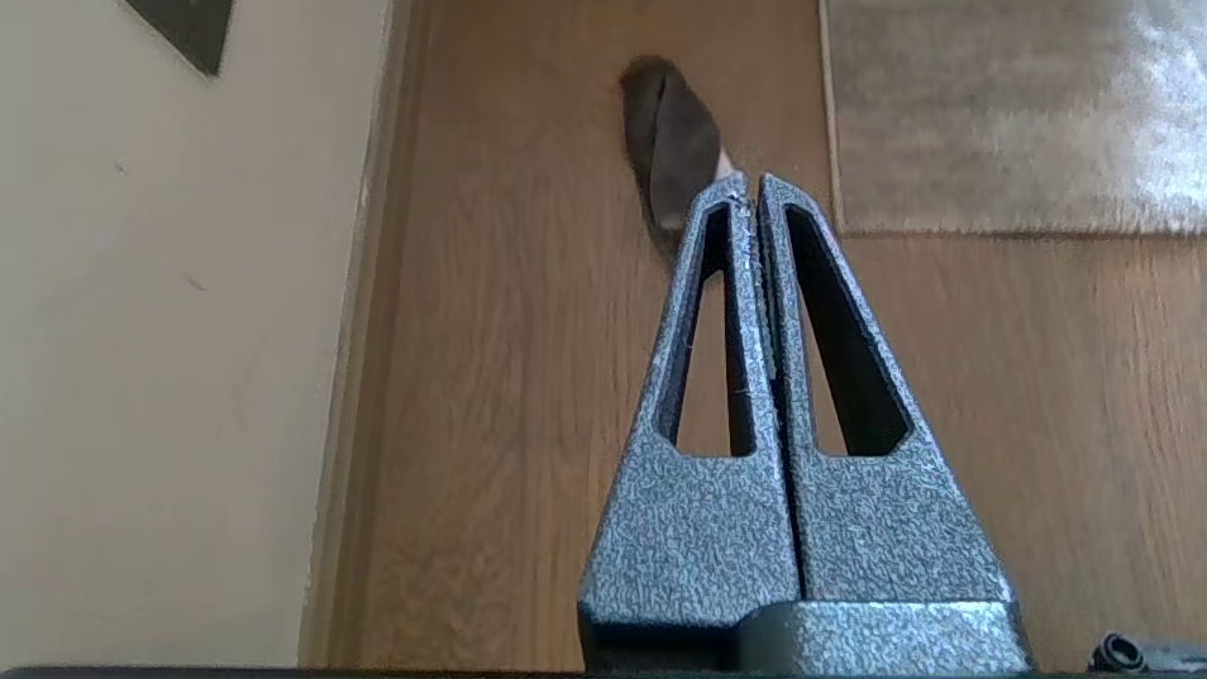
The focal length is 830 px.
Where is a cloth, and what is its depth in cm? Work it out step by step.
Pixel: (669, 139)
Edge pixels: (629, 164), (720, 136)
Span in the image = √((720 - 629)² + (164 - 136)²) = 95 px
Real span ≈ 9.0 cm
Distance from the camera = focal length · real span / span in the image = 830 · 9.0 / 95 = 78.6 cm
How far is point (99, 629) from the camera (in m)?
0.38
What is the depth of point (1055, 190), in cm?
77.4
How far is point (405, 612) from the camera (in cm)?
66.0
